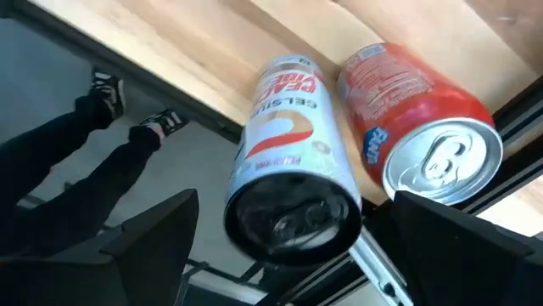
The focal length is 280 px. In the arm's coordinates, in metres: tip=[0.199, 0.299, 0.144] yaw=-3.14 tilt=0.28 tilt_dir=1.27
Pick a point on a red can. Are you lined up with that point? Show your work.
Red can: at (417, 127)
Where the gripper would land: (303, 198)
Gap right in the picture ≈ 0.050 m
Gap up in the picture ≈ 0.015 m
Picture right, in the arm's axes = (cos(yaw), sin(yaw)) = (cos(-3.14), sin(-3.14)) = (-1.000, -0.002)
Picture up, in the arm's axes = (-sin(yaw), cos(yaw)) = (0.002, -1.000)
Move = gap right × picture right + gap up × picture up = 0.050 × (-1.000, -0.002) + 0.015 × (0.002, -1.000) = (-0.050, -0.015) m
New position = tip + move = (0.199, 0.299) + (-0.050, -0.015) = (0.149, 0.284) m
Distance to move = √((-0.050)² + (-0.015)²) = 0.052 m
Lined up (within 0.02 m)? 0.052 ≥ 0.02, so no
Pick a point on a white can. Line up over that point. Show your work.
White can: at (292, 170)
Where the gripper would land: (303, 198)
Gap right in the picture ≈ -0.005 m
Gap up in the picture ≈ 0.015 m
Picture right, in the arm's axes = (cos(yaw), sin(yaw)) = (cos(-3.14), sin(-3.14)) = (-1.000, -0.002)
Picture up, in the arm's axes = (-sin(yaw), cos(yaw)) = (0.002, -1.000)
Move = gap right × picture right + gap up × picture up = -0.005 × (-1.000, -0.002) + 0.015 × (0.002, -1.000) = (0.005, -0.015) m
New position = tip + move = (0.199, 0.299) + (0.005, -0.015) = (0.204, 0.284) m
Distance to move = √(0.005² + (-0.015)²) = 0.016 m
Lined up before the move (within 0.02 m)? 0.016 < 0.02, so yes
